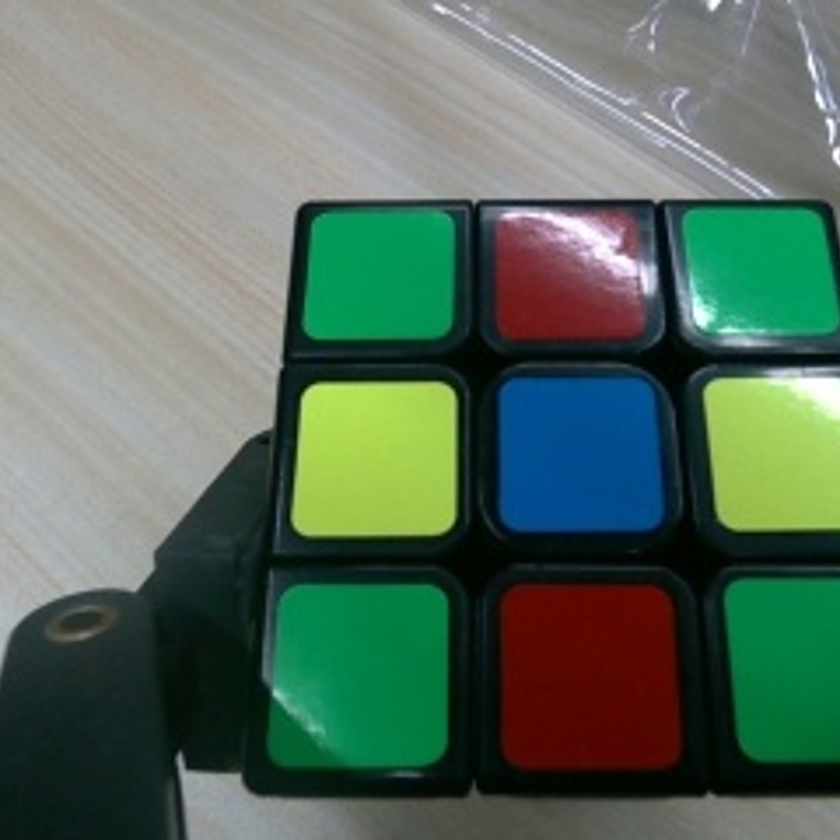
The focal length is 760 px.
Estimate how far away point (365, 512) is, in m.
0.07
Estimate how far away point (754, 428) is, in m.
0.07
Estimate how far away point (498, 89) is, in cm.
19.6
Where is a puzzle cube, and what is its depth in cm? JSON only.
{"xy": [582, 488], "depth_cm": 6.6}
